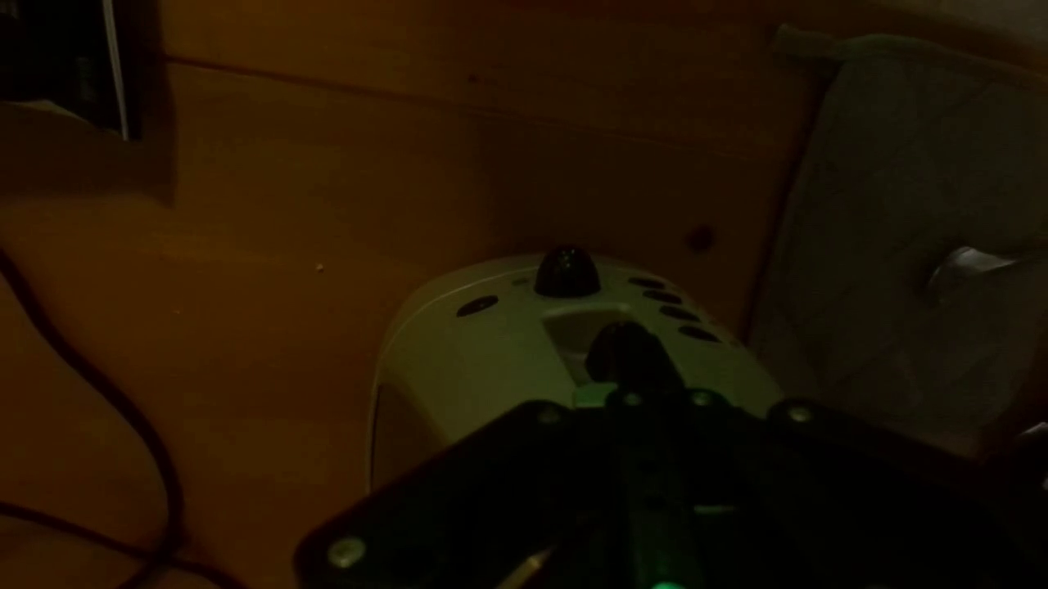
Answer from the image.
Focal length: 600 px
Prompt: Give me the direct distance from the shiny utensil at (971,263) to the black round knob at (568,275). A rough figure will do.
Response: 26 centimetres

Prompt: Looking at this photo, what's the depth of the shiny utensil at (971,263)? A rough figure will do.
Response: 34 centimetres

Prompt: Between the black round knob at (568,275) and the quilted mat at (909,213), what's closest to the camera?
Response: the black round knob

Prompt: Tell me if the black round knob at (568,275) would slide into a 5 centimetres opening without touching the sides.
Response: yep

